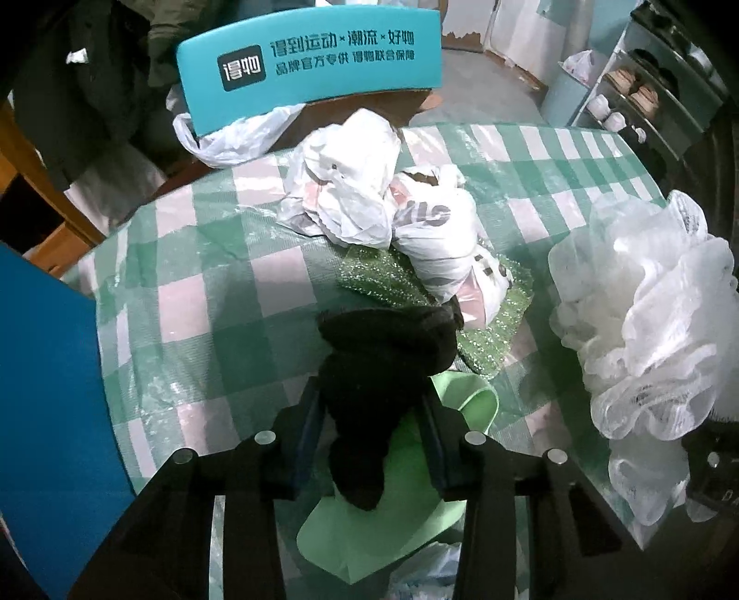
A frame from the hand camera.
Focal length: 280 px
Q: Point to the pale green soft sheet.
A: (397,521)
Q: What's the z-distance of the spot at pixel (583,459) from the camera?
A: approx. 13.0 centimetres
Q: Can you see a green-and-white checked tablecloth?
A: yes
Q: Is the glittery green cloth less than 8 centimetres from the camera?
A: no
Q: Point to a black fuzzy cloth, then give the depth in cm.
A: (383,359), 9.9 centimetres
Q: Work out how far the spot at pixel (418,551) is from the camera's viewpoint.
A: approx. 10.8 centimetres
